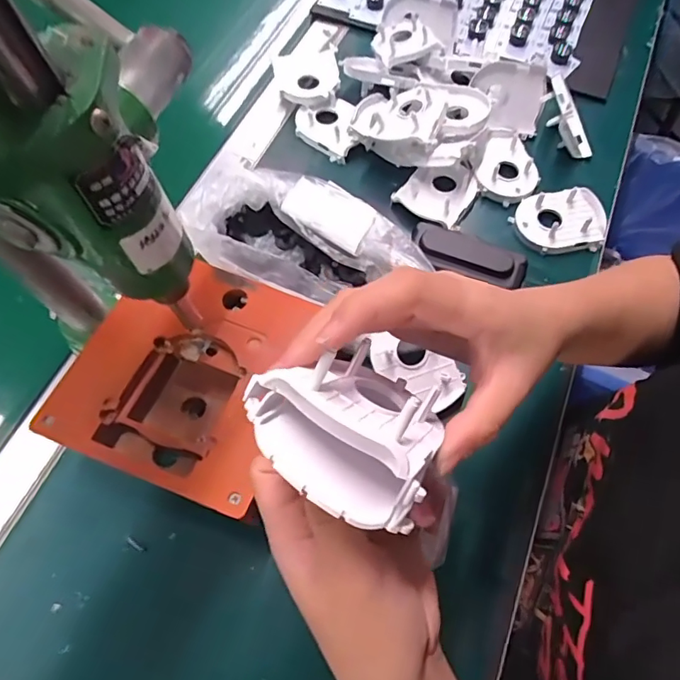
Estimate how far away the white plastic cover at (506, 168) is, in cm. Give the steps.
Edge pixels: (506, 130), (506, 205)
True span ≈ 7.6 cm
Span in pixels = 205 - 130 = 75 px
Focal length ≈ 500 px
Depth = focal length · true span / span in pixels = 500 · 7.6 / 75 = 50.7 cm
